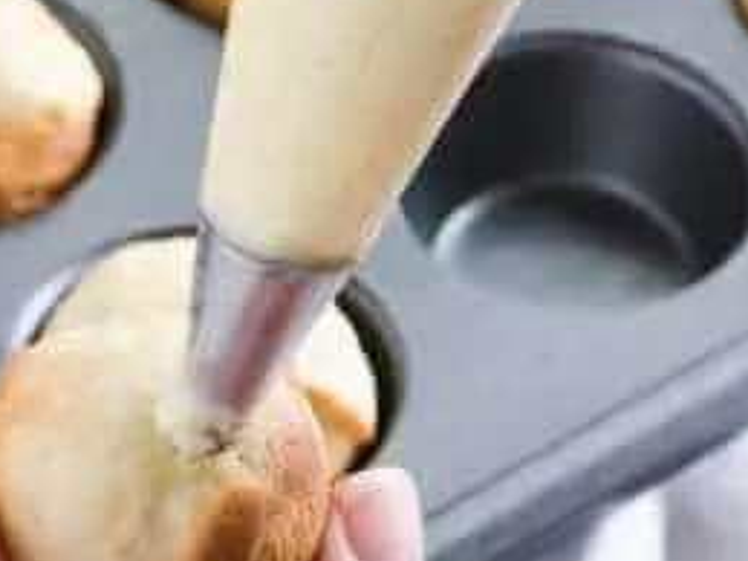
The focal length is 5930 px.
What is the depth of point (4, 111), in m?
0.789
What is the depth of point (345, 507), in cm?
61.7
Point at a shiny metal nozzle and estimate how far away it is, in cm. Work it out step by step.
Pixel: (246, 325)
Endpoints: (209, 432), (272, 258)
Apparent span = √((272 - 209)² + (432 - 258)²) = 185 px
True span ≈ 1.8 cm
Depth = focal length × true span / apparent span = 5930 × 1.8 / 185 = 57.7 cm
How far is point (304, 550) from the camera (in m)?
0.612
